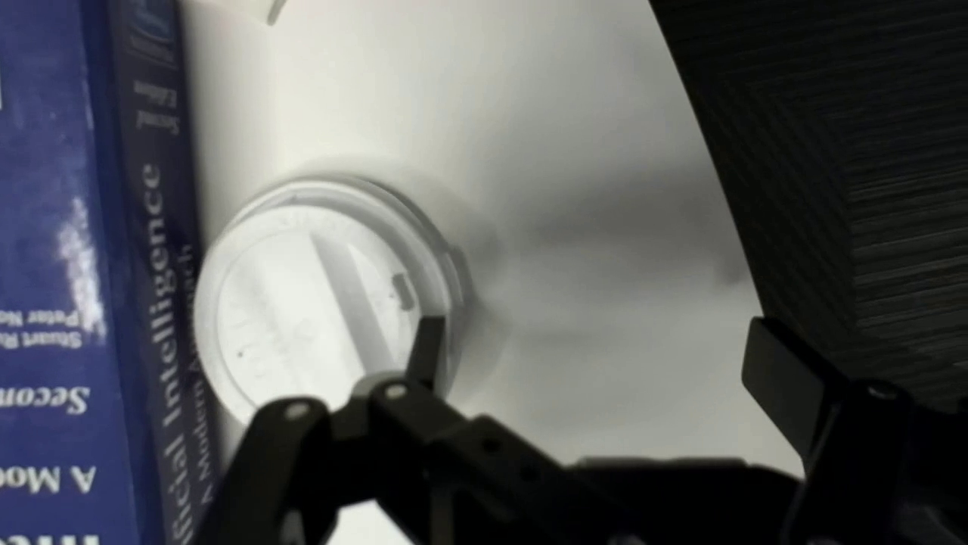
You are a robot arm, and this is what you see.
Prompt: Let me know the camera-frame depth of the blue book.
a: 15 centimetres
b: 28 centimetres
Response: a

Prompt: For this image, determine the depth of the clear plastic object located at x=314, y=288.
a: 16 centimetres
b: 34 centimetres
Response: a

